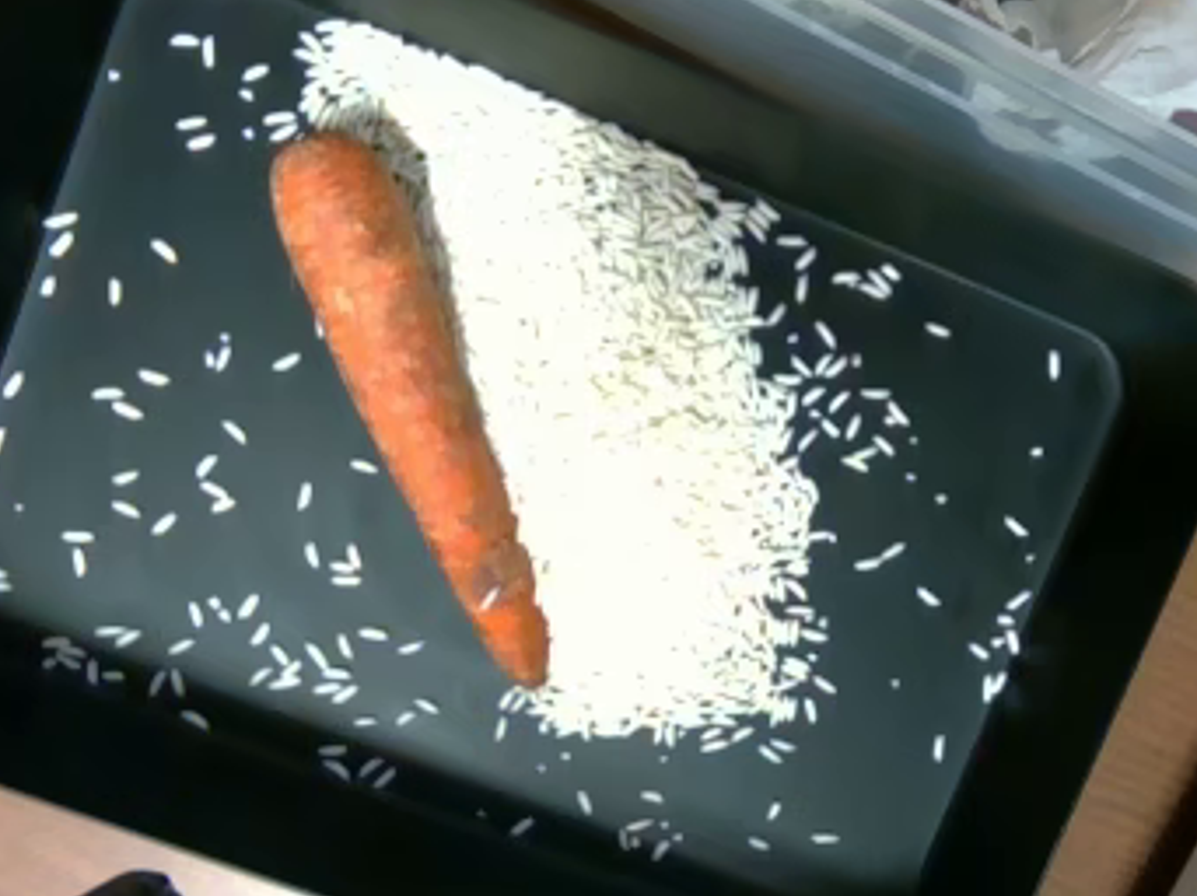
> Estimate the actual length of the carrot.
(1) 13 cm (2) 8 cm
1
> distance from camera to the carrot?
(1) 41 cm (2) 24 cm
2
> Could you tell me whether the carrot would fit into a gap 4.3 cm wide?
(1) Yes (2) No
1
